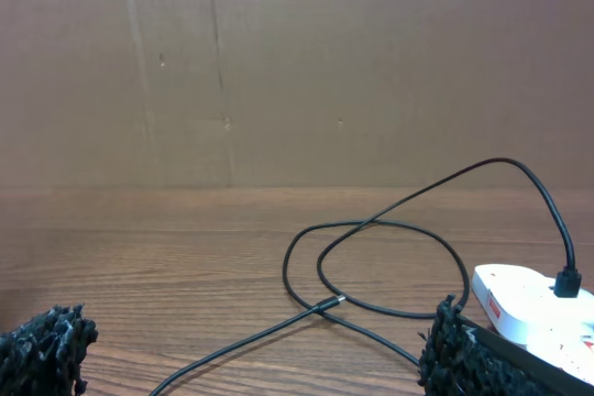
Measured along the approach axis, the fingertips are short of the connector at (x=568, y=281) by 14.3 centimetres.
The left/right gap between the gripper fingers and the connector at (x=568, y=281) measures 22.9 centimetres right.
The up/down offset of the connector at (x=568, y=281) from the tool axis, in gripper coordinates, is 9.5 centimetres down.
